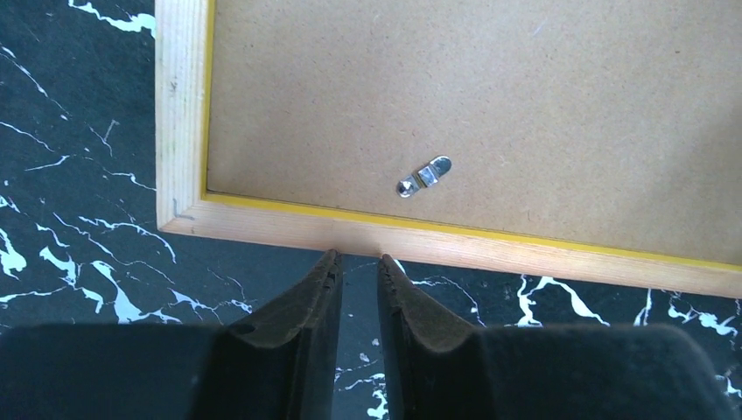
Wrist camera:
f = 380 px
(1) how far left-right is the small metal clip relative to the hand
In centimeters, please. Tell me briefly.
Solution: Approximately 2.7 cm to the right.
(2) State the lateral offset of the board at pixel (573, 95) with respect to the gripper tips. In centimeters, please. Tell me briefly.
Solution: Maybe 8.2 cm to the right.
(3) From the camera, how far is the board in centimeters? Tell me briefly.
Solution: About 14.3 cm from the camera.
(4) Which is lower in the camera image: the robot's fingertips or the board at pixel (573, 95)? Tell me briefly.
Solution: In the camera image, the robot's fingertips appear lower than the board at pixel (573, 95).
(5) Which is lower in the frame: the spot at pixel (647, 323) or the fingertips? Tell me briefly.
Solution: In the frame, the spot at pixel (647, 323) appears lower than the fingertips.
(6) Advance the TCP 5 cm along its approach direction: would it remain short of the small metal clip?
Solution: No.
